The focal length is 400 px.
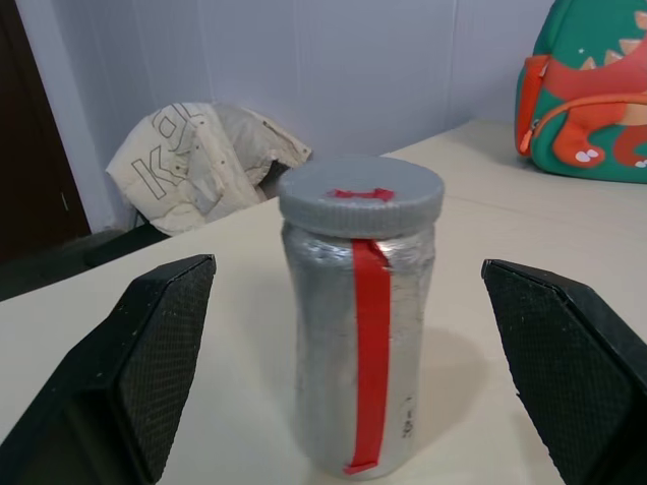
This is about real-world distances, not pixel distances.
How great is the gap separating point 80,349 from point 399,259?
8.0 cm

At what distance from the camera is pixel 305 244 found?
0.118 meters

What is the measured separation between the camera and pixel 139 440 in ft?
0.204

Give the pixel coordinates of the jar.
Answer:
(360,346)

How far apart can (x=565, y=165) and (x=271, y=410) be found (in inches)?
17.84

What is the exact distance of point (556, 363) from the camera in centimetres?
7.2

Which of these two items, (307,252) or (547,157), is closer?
(307,252)

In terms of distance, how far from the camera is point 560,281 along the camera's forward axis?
0.079 m

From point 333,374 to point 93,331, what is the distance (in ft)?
0.273

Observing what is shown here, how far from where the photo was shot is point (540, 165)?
474 millimetres

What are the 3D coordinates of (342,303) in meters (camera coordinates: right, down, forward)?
(0.005, 0.018, 0.118)

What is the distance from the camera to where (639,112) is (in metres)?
0.422

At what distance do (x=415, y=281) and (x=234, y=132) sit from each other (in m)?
0.993

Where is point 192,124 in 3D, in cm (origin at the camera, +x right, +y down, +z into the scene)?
(-31.1, -28.1, 94.5)

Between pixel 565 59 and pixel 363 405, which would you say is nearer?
pixel 363 405

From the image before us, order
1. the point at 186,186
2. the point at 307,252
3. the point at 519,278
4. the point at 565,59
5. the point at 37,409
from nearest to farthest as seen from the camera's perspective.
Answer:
the point at 37,409, the point at 519,278, the point at 307,252, the point at 565,59, the point at 186,186

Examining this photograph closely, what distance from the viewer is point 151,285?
3.00 inches

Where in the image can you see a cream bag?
(208, 161)

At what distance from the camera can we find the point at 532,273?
0.283 feet
